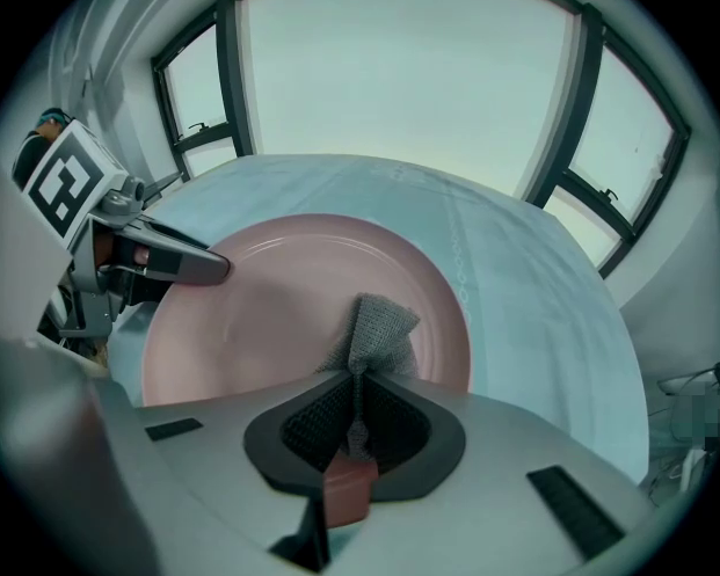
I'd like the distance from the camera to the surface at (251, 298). It's roughly 0.156 meters from the lens.
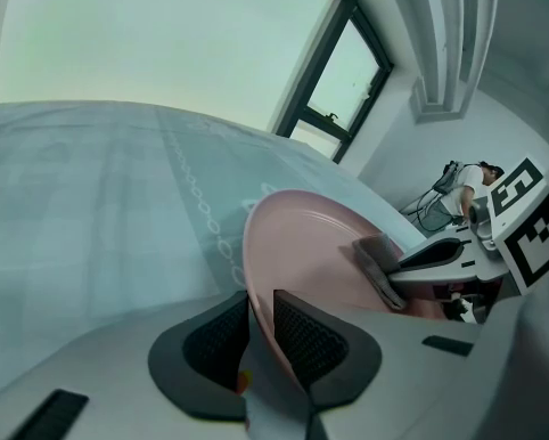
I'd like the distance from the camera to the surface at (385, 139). It's roughly 1.411 meters from the lens.
